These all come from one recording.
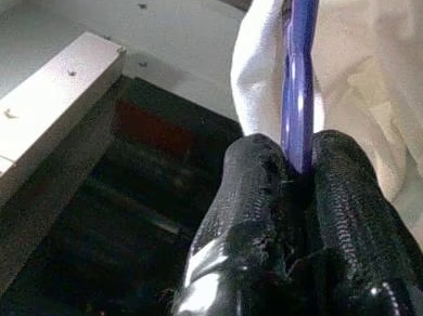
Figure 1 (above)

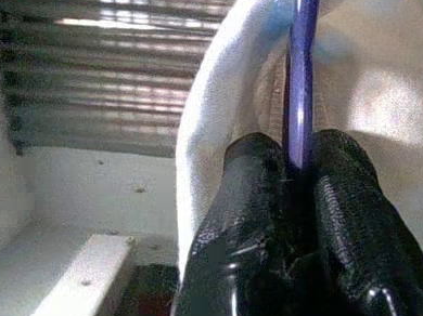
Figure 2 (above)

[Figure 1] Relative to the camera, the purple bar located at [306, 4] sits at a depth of seventy-six millimetres.
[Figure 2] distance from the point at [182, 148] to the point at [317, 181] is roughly thirty-three millimetres
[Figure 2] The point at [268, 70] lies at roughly ninety-nine millimetres from the camera.
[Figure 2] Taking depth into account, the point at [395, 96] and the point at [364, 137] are fourteen millimetres apart.
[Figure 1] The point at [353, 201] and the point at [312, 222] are nine millimetres apart.
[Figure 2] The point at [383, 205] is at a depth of sixty-five millimetres.
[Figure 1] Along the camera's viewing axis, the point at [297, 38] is eighty-one millimetres out.
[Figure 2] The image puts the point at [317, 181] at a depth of seventy-five millimetres.
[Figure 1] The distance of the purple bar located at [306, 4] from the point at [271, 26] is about thirty-six millimetres.
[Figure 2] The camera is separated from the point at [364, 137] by one hundred fifteen millimetres.
